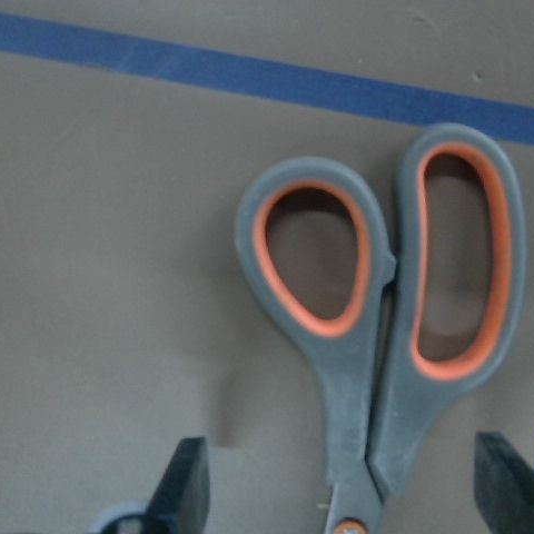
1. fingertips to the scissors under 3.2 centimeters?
yes
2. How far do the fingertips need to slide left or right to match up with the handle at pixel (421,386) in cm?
2.3 centimeters right
